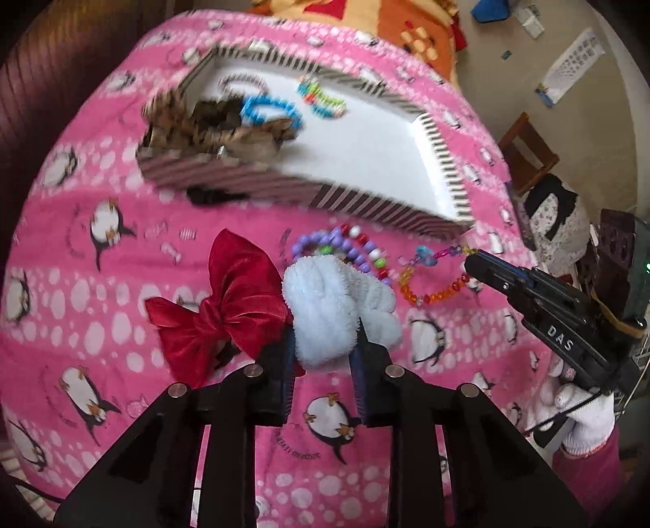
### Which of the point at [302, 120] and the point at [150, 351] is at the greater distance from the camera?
the point at [302, 120]

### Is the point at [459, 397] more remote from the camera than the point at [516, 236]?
no

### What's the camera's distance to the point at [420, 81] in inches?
around 15.7 in

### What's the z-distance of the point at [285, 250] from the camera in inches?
around 7.7 in

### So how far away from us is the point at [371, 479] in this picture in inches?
around 6.0 in

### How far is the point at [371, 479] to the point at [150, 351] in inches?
around 7.9 in

